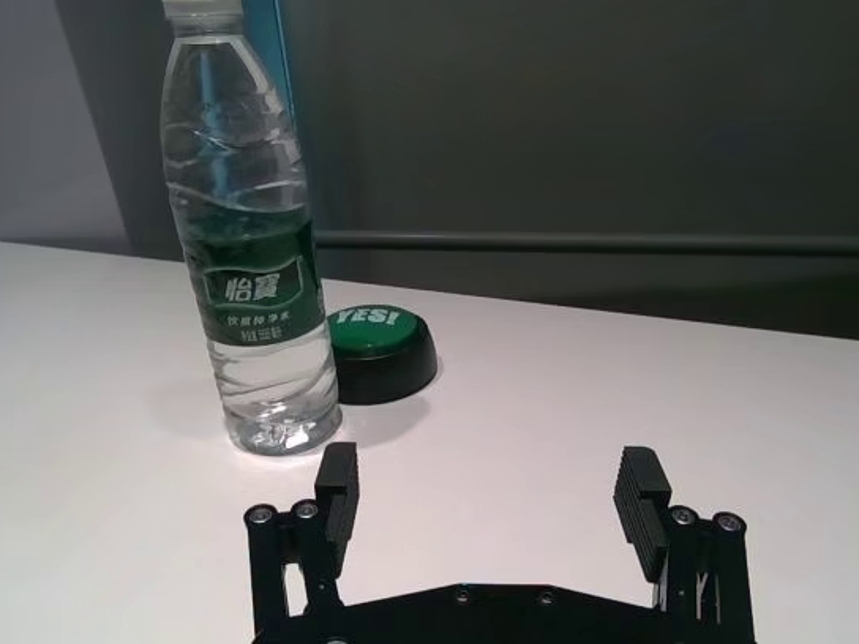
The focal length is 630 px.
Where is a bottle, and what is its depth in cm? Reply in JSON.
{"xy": [231, 150], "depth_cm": 24.3}
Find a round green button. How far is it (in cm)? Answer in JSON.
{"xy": [365, 330], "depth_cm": 37.8}
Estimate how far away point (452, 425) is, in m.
0.355
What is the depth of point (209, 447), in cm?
33.4
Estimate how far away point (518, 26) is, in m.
0.681
